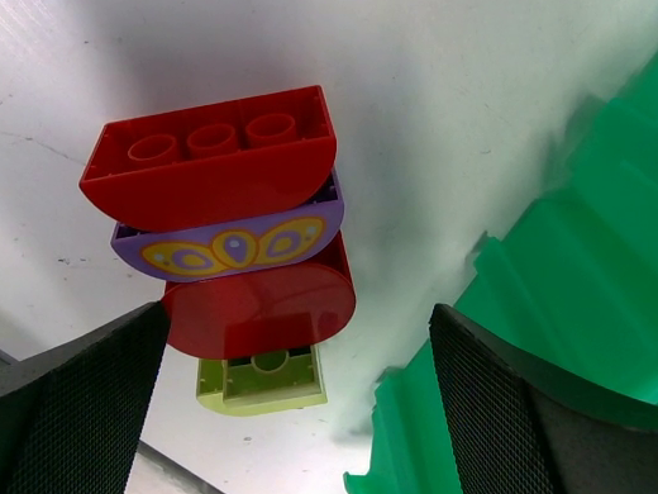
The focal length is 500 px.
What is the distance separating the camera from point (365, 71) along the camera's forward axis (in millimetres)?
140

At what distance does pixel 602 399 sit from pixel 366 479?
0.625ft

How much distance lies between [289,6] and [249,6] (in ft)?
0.033

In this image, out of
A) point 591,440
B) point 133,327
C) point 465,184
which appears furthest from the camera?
point 465,184

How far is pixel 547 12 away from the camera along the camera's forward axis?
13.6 centimetres

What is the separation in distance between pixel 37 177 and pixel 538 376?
0.483ft

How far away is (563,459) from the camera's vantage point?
0.227 ft

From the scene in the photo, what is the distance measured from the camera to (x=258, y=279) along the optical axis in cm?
14.4

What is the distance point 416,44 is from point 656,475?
0.117 metres

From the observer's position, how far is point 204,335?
6.17 inches

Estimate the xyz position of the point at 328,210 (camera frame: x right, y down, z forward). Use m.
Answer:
(0.000, -0.010, 0.132)

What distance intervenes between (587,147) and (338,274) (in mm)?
88

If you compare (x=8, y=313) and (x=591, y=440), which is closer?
(x=591, y=440)

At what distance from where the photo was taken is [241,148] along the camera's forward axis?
5.47 inches

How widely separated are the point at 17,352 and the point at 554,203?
0.217 metres

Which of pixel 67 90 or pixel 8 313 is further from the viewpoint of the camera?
pixel 8 313

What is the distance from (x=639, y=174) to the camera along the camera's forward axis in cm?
13.1

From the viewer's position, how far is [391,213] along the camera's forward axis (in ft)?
0.574

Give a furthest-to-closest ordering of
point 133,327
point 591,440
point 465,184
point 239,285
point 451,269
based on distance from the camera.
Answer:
1. point 451,269
2. point 465,184
3. point 239,285
4. point 133,327
5. point 591,440

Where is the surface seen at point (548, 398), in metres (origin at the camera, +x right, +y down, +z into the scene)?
(0.035, 0.024, 0.079)

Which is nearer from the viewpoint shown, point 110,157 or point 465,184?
point 110,157

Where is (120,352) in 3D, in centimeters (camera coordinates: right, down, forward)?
(-4.9, 2.5, 11.6)

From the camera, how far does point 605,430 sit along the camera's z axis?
0.196ft
